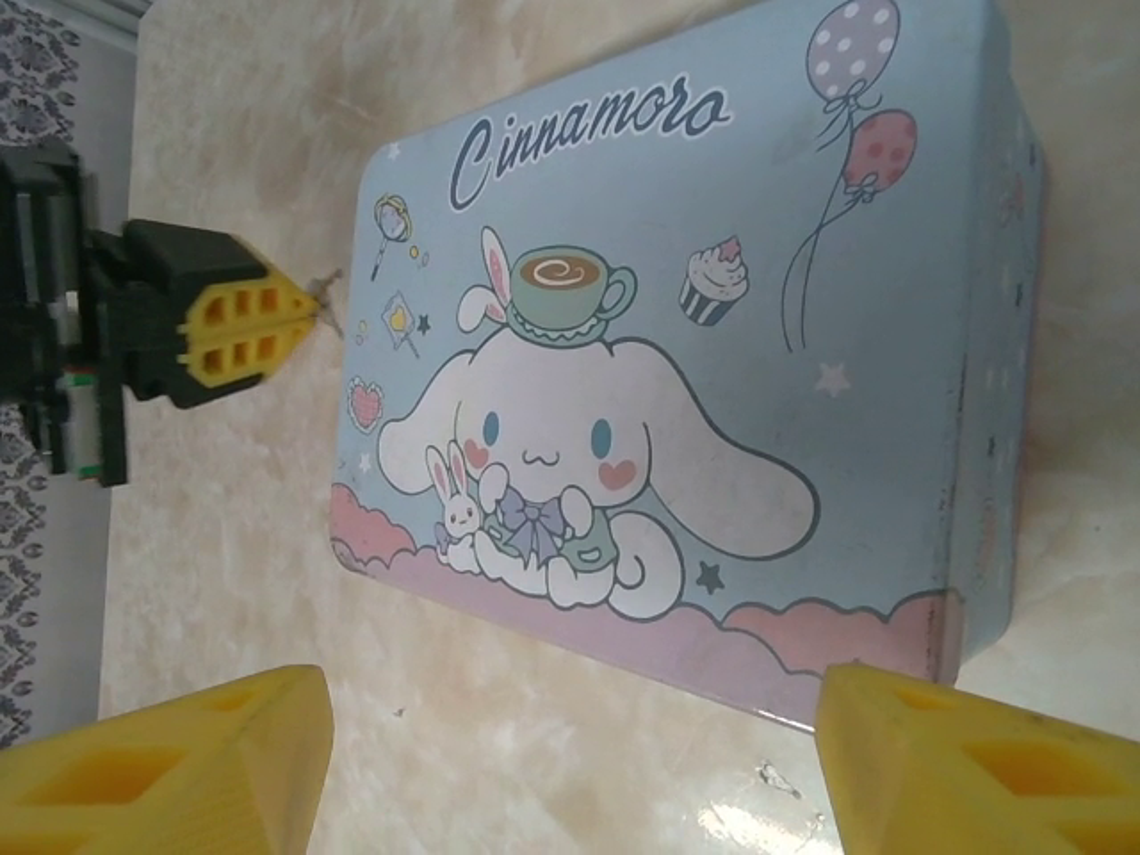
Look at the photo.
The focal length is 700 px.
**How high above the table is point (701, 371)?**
7.4 cm

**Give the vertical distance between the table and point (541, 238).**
7.5 cm

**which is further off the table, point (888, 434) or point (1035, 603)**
point (888, 434)

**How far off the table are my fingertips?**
11.6 cm

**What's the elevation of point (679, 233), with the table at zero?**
7.5 cm

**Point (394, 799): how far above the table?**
0.0 cm

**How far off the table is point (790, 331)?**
7.5 cm

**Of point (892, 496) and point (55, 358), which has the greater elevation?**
point (55, 358)

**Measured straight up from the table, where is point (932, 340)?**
7.4 cm

